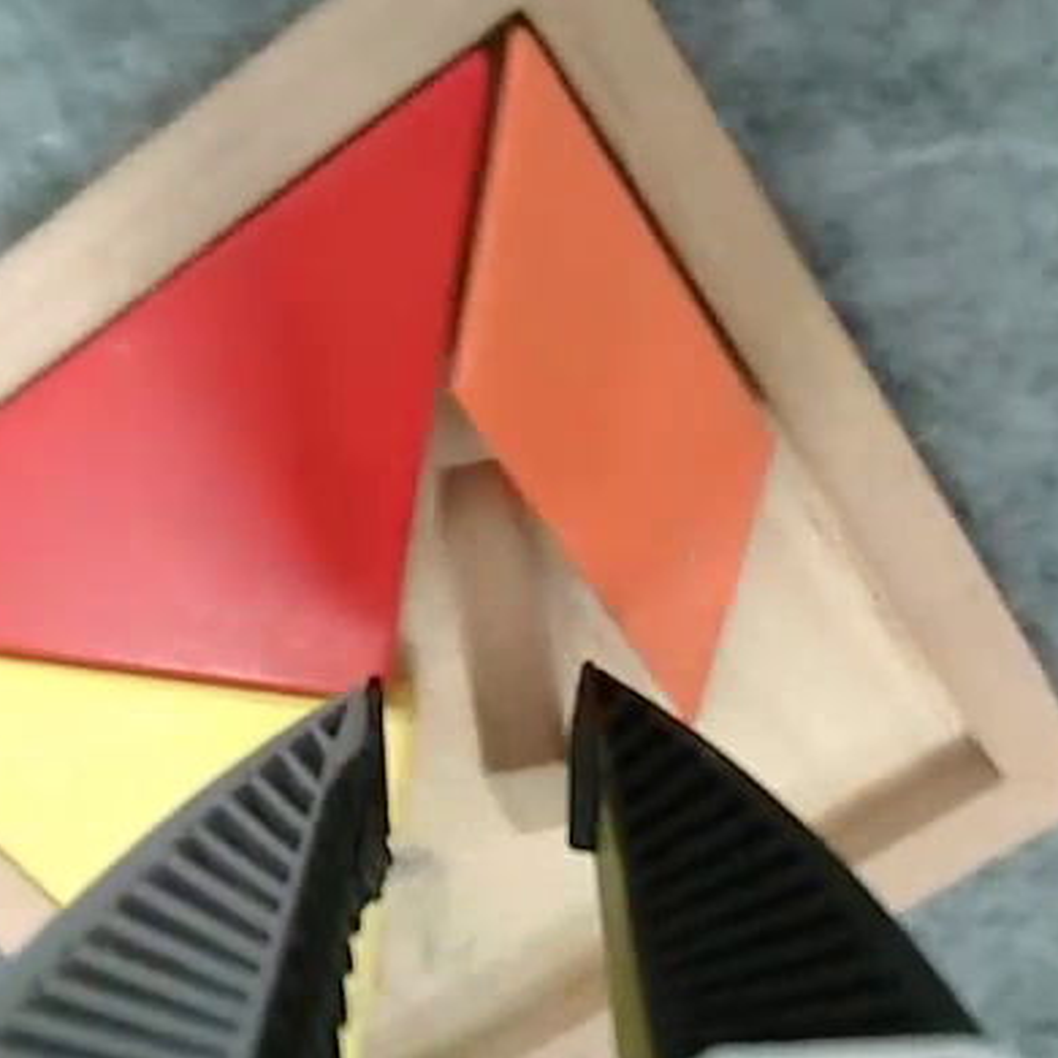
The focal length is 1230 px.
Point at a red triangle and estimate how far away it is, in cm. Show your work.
Location: (185, 505)
Edge pixels: (113, 323), (375, 672)
Apparent size = sqrt((375 - 113)^2 + (672 - 323)^2) = 436 px
True size: about 4.9 cm
Depth = focal length * true size / apparent size = 1230 * 4.9 / 436 = 13.8 cm
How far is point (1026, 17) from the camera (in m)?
0.124
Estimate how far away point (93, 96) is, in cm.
12.7
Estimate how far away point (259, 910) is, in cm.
9.5
